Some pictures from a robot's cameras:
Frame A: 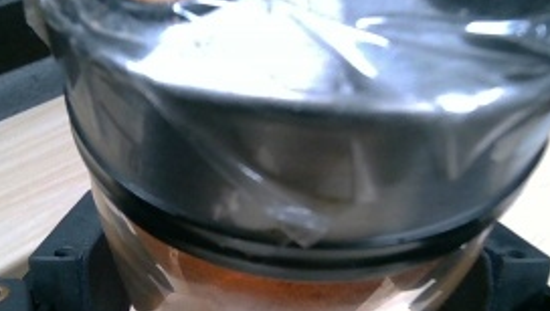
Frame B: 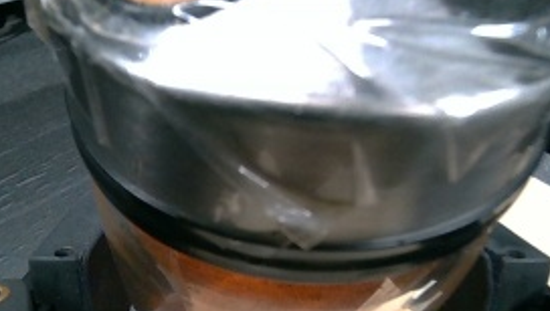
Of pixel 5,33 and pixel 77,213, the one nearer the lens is pixel 77,213.
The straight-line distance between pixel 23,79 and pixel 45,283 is 202.3 cm.
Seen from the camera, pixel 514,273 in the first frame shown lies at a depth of 7.6 cm.
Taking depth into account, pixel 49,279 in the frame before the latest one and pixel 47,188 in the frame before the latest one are 33.8 cm apart.
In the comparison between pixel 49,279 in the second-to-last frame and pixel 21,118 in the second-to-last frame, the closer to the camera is pixel 49,279 in the second-to-last frame.
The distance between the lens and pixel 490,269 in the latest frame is 7.8 cm.
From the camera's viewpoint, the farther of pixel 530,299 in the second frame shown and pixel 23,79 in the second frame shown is pixel 23,79 in the second frame shown.
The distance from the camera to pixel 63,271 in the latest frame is 6.9 cm.
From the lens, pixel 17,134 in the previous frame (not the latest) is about 40.6 cm away.
